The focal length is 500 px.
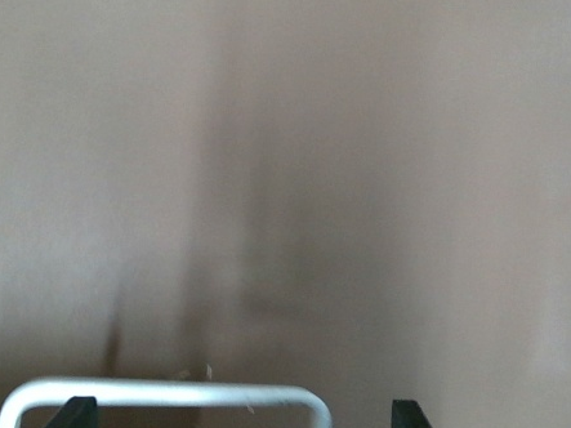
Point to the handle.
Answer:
(164,395)

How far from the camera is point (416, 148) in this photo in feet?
1.53

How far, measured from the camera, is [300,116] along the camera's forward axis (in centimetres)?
44.0

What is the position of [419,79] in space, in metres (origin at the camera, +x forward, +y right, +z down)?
(0.472, 0.126, -0.126)

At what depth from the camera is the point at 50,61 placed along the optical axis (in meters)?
0.39

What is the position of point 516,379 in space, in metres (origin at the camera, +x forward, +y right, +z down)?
(0.478, 0.221, 0.159)

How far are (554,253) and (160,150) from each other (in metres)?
0.39

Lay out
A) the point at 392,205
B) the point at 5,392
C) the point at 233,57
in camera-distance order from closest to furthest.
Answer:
1. the point at 5,392
2. the point at 233,57
3. the point at 392,205

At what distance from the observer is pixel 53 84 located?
1.279 feet

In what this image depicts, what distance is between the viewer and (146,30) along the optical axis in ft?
1.35

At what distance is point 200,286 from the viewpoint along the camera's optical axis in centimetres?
40.9

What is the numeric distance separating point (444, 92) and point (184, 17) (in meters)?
0.25

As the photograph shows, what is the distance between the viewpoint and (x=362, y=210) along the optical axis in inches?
17.70

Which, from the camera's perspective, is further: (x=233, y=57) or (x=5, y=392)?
(x=233, y=57)

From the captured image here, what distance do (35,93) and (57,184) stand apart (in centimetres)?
7.4

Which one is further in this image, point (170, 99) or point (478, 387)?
point (478, 387)

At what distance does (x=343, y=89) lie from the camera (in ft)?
1.48

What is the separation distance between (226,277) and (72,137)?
0.17 metres
